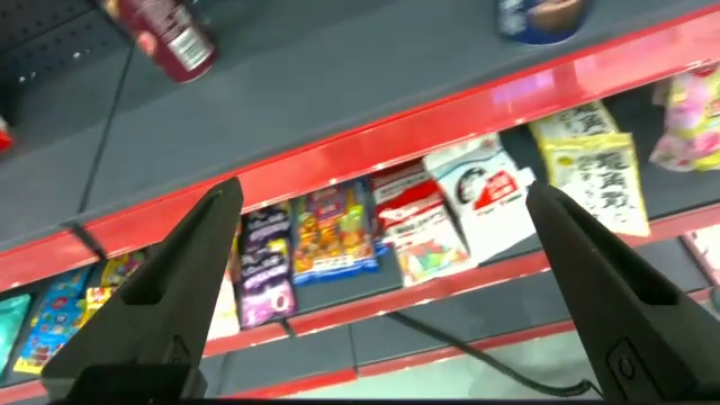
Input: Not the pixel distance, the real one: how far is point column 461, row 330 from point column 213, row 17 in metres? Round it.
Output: 0.87 m or so.
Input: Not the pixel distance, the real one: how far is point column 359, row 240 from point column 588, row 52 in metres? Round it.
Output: 0.48 m or so.
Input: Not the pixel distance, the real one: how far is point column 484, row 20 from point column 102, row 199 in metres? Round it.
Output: 0.38 m or so.
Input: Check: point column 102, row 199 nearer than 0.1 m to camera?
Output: no
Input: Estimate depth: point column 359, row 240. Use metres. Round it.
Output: 0.68 m from the camera.
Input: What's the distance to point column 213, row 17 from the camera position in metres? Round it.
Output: Depth: 0.47 m.
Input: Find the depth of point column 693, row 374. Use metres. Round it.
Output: Close to 0.07 m.
